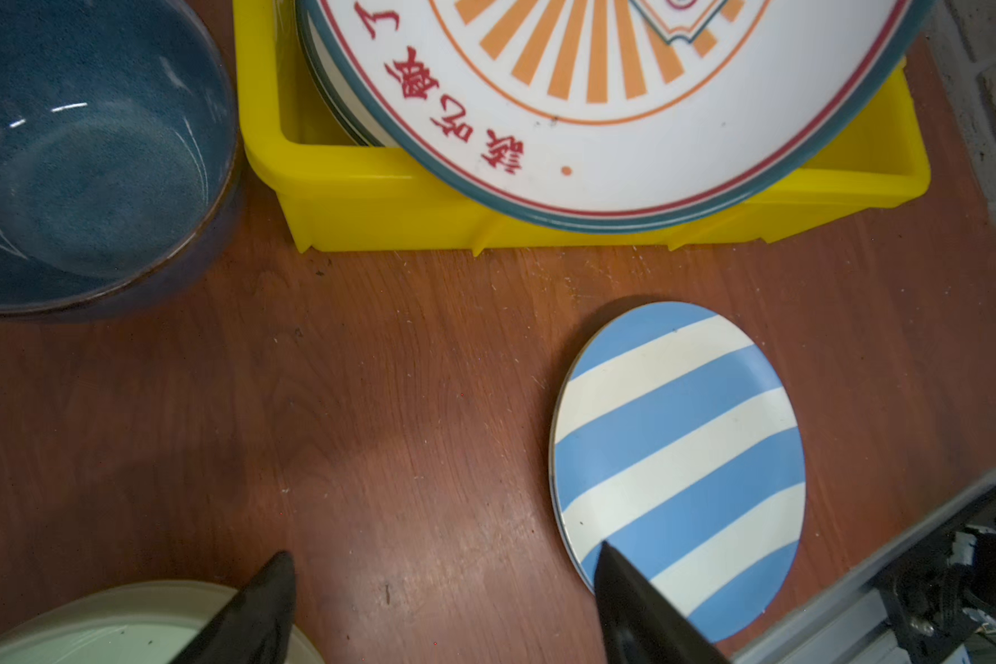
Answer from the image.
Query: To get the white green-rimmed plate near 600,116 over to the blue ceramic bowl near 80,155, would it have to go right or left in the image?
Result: left
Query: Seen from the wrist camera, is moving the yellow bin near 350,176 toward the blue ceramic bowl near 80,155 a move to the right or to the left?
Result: left
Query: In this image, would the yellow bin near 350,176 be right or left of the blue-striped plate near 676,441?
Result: left
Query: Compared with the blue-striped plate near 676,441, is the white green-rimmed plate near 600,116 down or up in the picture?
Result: up
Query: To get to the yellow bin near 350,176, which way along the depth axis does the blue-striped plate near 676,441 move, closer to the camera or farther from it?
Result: closer
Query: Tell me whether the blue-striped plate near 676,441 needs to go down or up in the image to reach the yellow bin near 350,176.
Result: up
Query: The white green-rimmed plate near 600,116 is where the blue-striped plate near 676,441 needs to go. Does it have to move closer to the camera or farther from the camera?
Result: closer
